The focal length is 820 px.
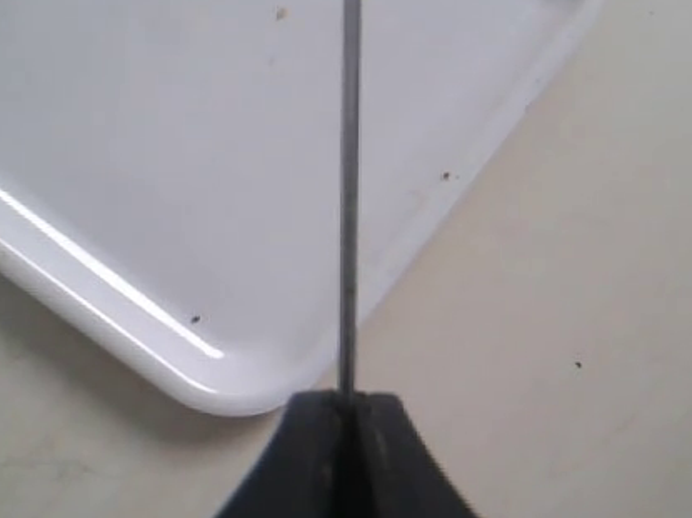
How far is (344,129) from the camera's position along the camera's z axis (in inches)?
9.68

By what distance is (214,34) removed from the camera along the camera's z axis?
0.235 meters

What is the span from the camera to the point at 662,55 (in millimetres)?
279

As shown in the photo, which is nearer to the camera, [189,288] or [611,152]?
[189,288]

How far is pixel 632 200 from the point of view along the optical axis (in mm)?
278

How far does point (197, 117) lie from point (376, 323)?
82 mm

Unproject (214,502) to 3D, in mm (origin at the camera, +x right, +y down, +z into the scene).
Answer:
(-38, 70, 241)

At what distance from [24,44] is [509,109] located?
5.63 inches

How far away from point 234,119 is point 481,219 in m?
0.084

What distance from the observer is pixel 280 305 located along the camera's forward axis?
24.3 cm

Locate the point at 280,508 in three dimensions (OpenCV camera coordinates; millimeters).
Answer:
(-7, 25, 84)

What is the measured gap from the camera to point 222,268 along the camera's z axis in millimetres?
238

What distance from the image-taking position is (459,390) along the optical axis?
262 mm

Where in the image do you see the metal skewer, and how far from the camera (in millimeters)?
[351, 122], 246 millimeters

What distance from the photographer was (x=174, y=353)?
230mm

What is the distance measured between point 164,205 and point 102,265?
0.078 feet

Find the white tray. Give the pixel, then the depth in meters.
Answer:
(147, 305), 0.231 meters

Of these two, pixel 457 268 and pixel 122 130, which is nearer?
pixel 122 130

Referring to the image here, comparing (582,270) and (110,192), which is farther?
(582,270)
